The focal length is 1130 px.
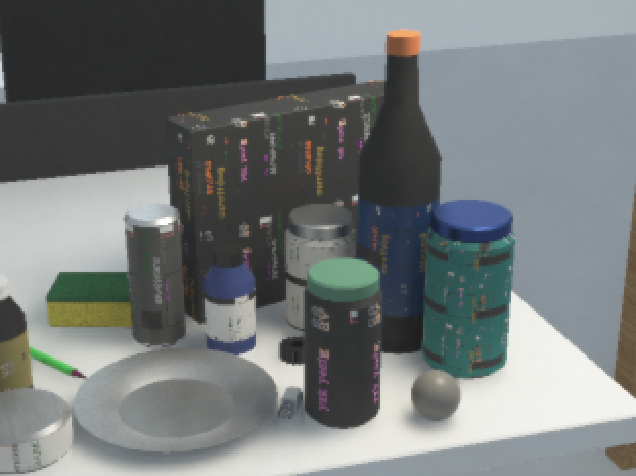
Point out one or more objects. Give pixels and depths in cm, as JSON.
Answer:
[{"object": "jar", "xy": [342, 342], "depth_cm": 92.1}, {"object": "can", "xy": [19, 432], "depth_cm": 88.5}, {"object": "bottle", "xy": [399, 197], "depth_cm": 102.3}]

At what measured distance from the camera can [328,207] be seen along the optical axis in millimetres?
1118

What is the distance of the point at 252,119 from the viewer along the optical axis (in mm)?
1097

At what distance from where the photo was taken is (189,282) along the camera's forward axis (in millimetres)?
1140

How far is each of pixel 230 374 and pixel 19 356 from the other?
189 millimetres

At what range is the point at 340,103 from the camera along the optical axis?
1.151 meters

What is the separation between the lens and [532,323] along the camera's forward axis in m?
1.145

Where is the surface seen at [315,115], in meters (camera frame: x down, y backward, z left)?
(-0.124, -1.138, 0.002)

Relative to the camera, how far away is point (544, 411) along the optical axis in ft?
3.240

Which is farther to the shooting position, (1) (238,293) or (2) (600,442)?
(1) (238,293)

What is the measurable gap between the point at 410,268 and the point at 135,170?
0.654 meters

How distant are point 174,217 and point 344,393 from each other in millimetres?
246

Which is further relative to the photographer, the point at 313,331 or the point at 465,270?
the point at 465,270

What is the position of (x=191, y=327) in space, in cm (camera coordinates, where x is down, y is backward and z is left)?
(9.1, -113.4, 12.8)

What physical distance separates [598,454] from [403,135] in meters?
1.587

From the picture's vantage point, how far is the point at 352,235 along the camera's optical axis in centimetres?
109.7

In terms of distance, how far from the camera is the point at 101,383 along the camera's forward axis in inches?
39.50
